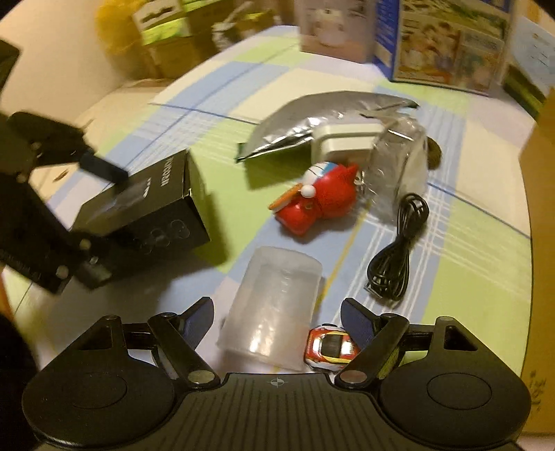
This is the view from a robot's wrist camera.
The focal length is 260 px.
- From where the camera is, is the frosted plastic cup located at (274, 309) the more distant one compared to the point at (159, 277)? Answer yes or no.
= No.
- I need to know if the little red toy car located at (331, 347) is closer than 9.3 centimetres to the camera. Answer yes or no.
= No.
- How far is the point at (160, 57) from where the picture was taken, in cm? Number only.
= 94.5
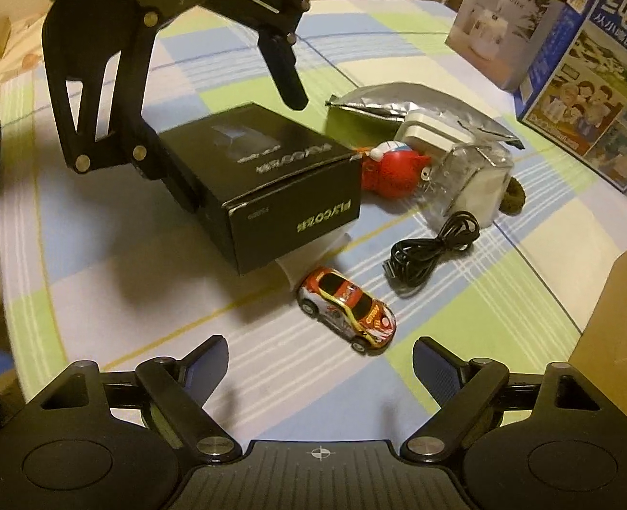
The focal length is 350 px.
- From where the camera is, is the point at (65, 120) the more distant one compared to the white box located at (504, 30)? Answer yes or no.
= No.
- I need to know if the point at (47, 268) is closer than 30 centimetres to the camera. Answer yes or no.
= Yes.
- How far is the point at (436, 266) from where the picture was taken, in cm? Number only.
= 26.5
